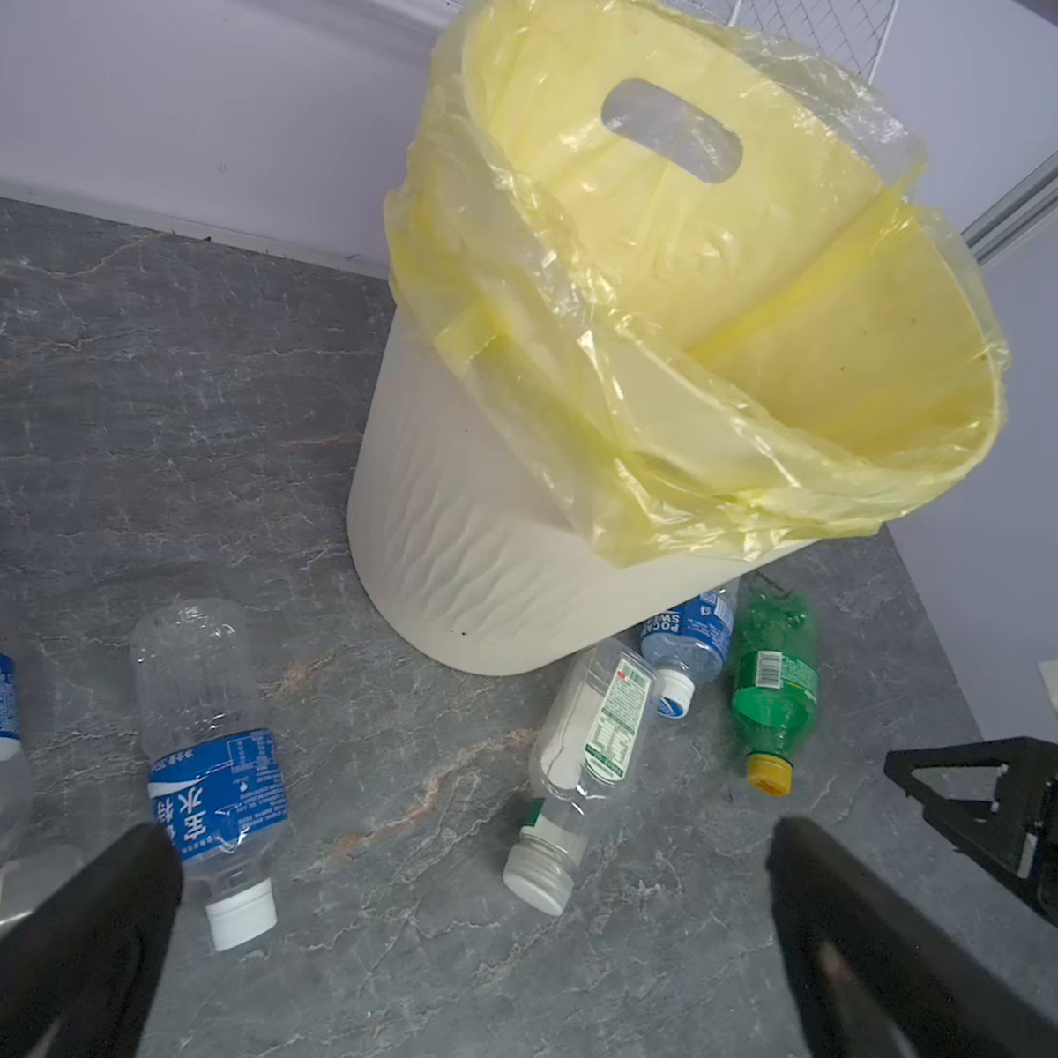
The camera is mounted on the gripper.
Trimming a strip off just one side edge, which side, left or right, would you crop to cut out the green bottle seen at (775, 703) but keep the blue-labelled bottle seen at (216, 784)? -> right
From this camera angle, which side of the blue-labelled bottle seen at (216, 784) should you avoid searching to find the green bottle seen at (775, 703): left or right? -> left
